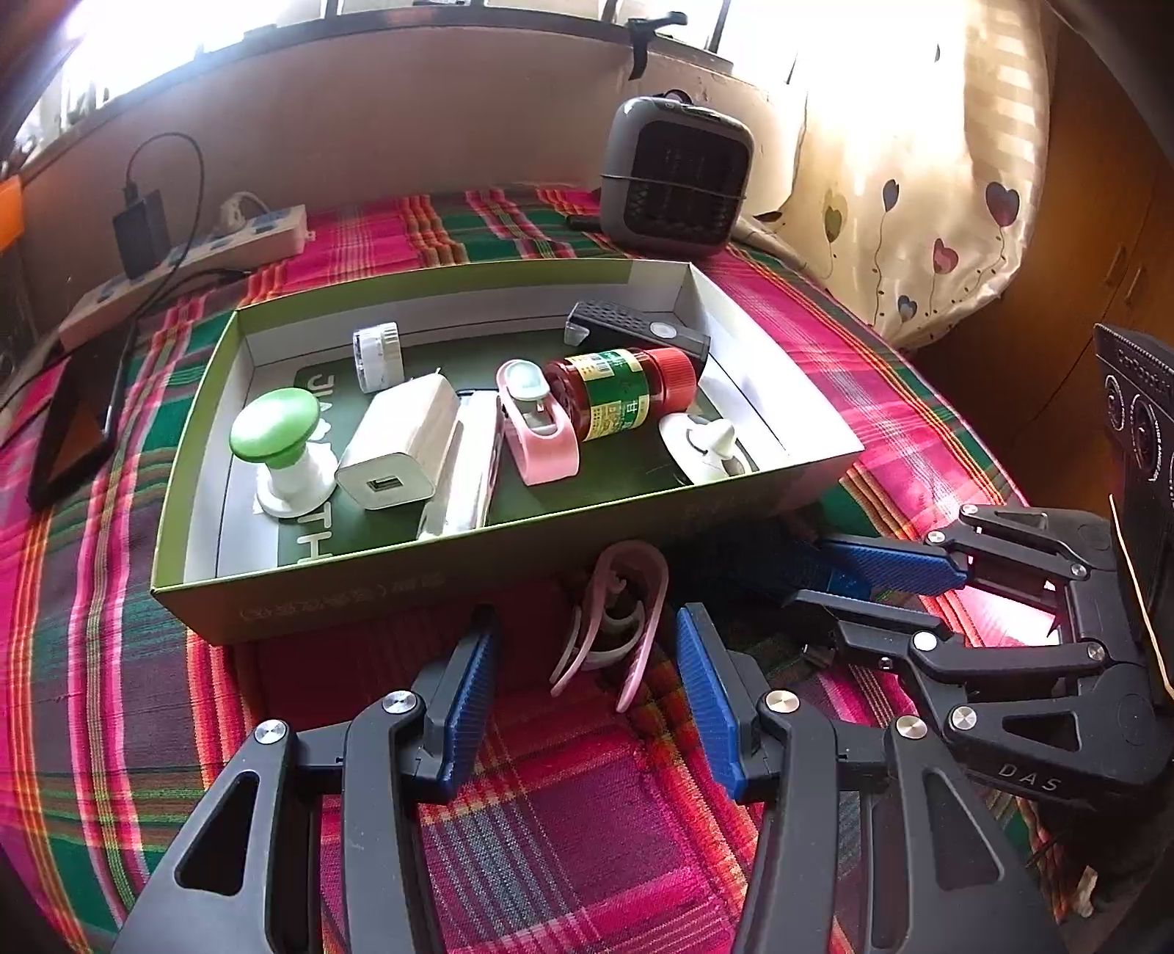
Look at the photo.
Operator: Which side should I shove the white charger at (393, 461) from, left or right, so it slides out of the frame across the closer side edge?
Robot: right
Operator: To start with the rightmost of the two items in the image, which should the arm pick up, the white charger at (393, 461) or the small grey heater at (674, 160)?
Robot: the small grey heater
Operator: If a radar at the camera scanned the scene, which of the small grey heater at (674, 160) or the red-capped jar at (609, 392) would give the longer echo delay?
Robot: the small grey heater
